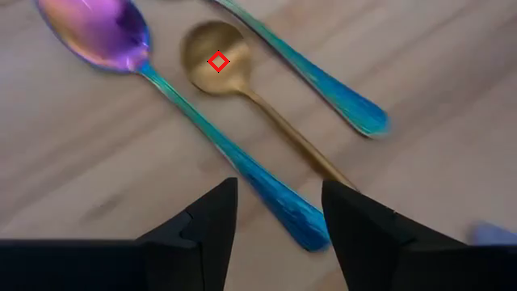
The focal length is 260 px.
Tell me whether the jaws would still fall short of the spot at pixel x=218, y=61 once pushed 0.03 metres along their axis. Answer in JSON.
{"result": true}
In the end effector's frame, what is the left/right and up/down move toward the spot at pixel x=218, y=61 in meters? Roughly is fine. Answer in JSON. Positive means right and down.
{"right_m": -0.03, "down_m": -0.05}
